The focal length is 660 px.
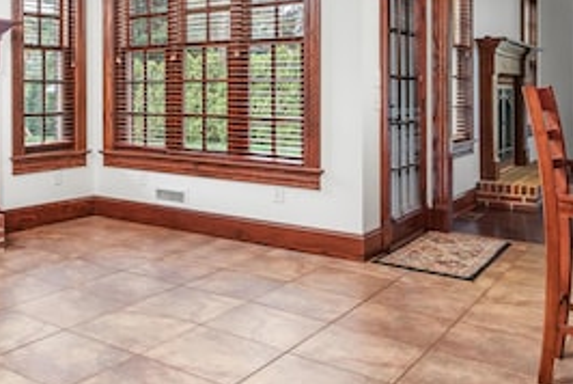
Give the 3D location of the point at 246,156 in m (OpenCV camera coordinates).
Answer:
(-0.31, -0.27, 4.90)

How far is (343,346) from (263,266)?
4.22ft

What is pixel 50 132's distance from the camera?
524cm

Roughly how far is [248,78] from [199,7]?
2.33 feet

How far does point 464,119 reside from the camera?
21.8 ft

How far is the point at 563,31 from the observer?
9.16m

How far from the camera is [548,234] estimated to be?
2890mm

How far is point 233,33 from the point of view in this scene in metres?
4.85

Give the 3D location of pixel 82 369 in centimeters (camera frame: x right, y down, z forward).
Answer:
(-82, 71, 264)

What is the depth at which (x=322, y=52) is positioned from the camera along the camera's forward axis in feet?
14.8

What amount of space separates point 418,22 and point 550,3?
4.62 meters

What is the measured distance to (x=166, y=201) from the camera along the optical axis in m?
5.27

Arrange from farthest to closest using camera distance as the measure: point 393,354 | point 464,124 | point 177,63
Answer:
point 464,124 > point 177,63 > point 393,354

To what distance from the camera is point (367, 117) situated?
14.9 feet

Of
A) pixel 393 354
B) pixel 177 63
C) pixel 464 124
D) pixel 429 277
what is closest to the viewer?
pixel 393 354

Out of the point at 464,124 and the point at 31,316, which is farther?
the point at 464,124

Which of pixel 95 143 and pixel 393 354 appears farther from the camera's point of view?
pixel 95 143

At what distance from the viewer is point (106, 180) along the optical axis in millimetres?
5562

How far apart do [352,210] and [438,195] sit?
126 cm

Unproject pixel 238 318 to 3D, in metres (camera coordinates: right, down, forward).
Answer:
(-0.26, 0.60, 3.36)

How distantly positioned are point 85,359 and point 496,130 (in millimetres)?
5637

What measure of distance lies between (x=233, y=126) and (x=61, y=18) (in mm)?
1786

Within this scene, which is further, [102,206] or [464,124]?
[464,124]
